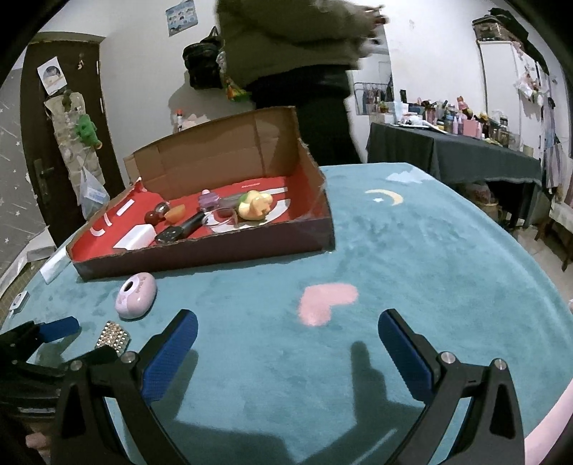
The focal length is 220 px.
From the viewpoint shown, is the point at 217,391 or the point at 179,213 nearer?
the point at 217,391

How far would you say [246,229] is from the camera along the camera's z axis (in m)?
0.179

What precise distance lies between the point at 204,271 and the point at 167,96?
57.48 inches

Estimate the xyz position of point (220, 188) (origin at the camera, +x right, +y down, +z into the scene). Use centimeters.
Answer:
(-13.6, -12.2, 42.0)

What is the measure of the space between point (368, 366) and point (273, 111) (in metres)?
0.400

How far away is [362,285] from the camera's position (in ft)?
0.547

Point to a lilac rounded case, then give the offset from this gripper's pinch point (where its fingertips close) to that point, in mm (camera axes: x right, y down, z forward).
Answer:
(136, 295), offset (-136, 6, 32)

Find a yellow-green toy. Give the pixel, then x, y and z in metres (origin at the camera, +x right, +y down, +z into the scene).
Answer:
(255, 205), at (-0.037, -0.051, 0.253)

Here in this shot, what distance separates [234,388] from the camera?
0.112 metres

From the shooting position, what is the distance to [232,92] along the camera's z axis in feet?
3.104

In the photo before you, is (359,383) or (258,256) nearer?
(359,383)

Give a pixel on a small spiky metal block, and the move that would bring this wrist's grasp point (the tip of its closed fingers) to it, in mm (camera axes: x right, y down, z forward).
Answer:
[113,337], offset (-141, 35, -5)

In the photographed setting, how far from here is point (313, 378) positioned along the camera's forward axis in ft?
0.367

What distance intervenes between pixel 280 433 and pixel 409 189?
36.3 centimetres

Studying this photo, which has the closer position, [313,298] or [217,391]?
[217,391]

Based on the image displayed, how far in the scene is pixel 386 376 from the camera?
103 millimetres

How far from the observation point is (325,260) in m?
0.200

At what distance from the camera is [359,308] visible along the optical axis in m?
0.150

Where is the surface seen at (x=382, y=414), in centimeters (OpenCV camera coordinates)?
(5.1, 9.0, 8.5)

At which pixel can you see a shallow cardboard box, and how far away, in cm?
(215,250), 19.8 cm

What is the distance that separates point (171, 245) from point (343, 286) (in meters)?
0.157
